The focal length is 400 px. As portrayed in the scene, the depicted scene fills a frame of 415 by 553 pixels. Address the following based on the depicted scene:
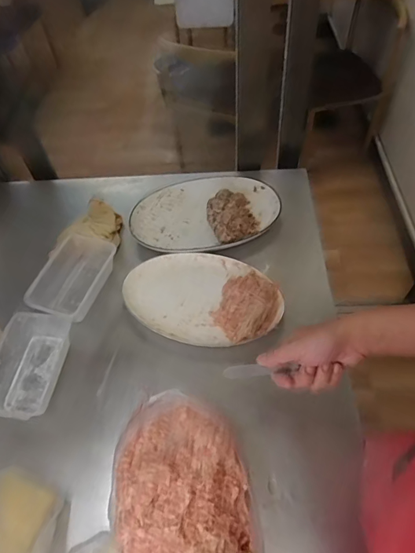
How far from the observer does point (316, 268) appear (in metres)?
0.846

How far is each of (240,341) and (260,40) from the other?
0.914m

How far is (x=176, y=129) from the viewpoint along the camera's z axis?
2.083m

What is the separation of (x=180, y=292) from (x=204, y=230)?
163 mm

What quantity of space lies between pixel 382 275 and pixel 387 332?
1351 mm

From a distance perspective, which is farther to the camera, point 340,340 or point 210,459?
point 210,459

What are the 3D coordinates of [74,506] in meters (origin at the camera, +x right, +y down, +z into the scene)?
(-0.191, 0.328, 0.610)

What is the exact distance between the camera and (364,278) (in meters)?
1.712

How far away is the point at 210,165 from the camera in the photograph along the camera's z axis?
223.2 cm

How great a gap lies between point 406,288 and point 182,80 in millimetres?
1282

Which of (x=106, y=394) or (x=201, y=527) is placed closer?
(x=201, y=527)

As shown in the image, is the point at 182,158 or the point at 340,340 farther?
the point at 182,158

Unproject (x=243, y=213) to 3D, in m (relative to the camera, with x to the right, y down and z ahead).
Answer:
(0.074, -0.129, 0.814)

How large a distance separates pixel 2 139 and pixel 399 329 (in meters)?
0.904

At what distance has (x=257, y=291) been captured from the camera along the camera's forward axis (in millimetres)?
721

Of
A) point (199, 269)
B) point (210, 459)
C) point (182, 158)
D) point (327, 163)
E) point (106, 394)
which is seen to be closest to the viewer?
point (210, 459)

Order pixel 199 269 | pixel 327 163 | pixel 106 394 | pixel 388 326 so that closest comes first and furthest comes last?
pixel 388 326, pixel 106 394, pixel 199 269, pixel 327 163

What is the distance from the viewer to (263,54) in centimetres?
116.5

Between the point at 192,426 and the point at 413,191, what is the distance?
1.642 metres

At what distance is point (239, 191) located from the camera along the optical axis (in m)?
0.882

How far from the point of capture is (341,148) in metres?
2.011

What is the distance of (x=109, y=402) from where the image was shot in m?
0.680

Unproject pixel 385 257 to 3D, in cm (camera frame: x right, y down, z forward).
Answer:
(75.5, -8.4, 172.2)
